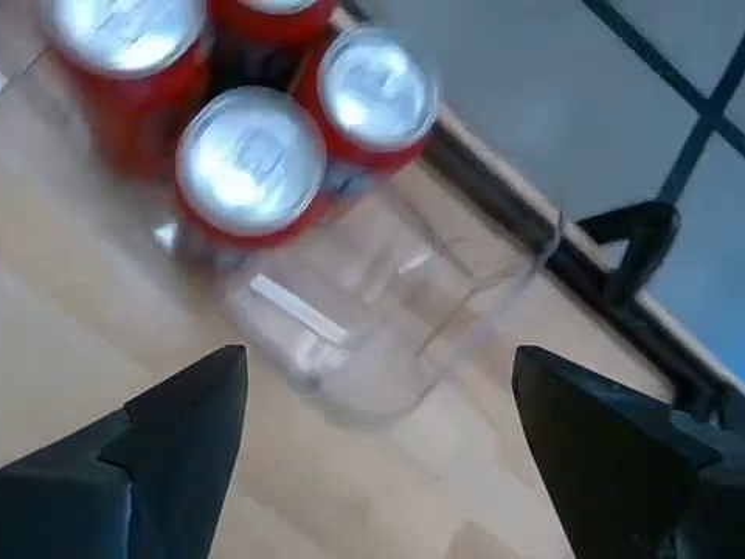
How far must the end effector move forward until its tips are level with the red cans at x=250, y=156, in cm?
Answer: 10.4 centimeters
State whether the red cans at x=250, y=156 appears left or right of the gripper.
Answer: left
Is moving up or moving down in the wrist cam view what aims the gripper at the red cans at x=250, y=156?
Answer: up
